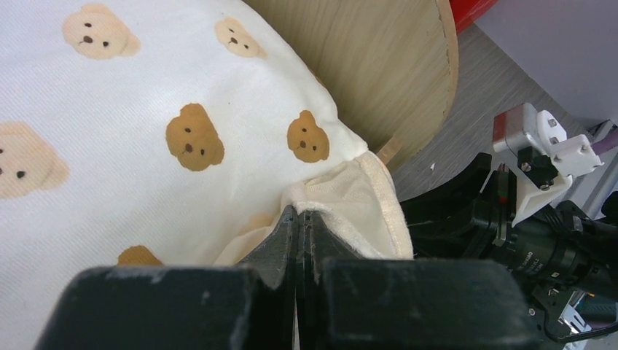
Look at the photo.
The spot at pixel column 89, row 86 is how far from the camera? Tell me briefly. 0.166 m or so.
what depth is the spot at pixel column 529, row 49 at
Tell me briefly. 0.552 m.
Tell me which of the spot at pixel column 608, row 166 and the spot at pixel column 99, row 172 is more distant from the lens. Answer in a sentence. The spot at pixel column 608, row 166 lies farther out.
